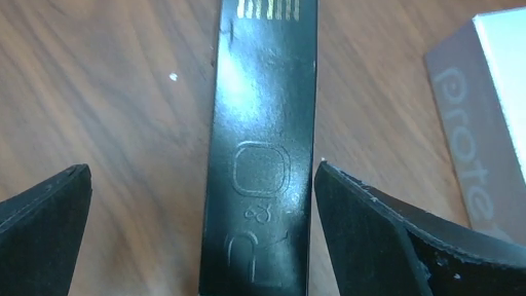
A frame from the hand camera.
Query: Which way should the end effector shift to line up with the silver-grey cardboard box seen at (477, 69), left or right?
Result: right
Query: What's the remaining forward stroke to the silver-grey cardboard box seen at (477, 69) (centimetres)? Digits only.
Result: 4.3
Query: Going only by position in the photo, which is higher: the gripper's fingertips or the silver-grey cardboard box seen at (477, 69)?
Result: the silver-grey cardboard box seen at (477, 69)
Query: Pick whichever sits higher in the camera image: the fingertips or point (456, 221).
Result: the fingertips
